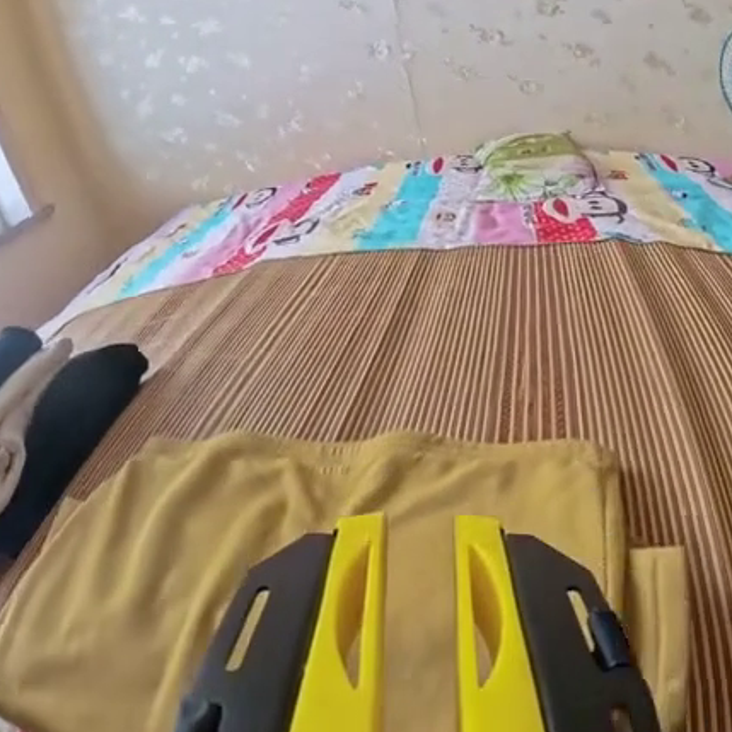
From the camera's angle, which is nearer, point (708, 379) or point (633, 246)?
point (708, 379)

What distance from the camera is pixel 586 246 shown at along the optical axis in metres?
0.870

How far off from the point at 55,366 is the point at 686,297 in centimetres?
95.7

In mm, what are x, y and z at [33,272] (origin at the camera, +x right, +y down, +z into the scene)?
(-1369, -489, 1797)

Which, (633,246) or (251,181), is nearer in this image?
(633,246)

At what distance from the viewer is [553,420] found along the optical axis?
0.486m

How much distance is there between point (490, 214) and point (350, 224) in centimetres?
34.3

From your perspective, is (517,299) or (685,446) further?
(517,299)

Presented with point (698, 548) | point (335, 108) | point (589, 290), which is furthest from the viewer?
point (335, 108)

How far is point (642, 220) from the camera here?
97.3 centimetres

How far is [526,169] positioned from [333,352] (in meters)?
0.939

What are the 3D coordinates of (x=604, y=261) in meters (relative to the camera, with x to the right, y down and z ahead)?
(0.407, -0.205, 0.793)

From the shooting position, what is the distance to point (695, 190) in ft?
3.763

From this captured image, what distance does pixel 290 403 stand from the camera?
62.7 cm

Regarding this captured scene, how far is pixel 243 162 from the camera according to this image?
1.888 m

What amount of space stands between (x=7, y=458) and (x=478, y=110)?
1661mm

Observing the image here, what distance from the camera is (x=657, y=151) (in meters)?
1.464

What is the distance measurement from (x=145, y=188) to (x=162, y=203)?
108 mm

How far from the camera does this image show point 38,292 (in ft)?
5.938

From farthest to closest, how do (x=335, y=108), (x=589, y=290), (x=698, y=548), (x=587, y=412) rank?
(x=335, y=108) > (x=589, y=290) > (x=587, y=412) > (x=698, y=548)

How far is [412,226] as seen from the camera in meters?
1.160

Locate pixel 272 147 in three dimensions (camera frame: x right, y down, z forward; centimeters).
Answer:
(-36.3, -86.4, 183.4)

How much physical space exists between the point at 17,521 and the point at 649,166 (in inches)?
70.59
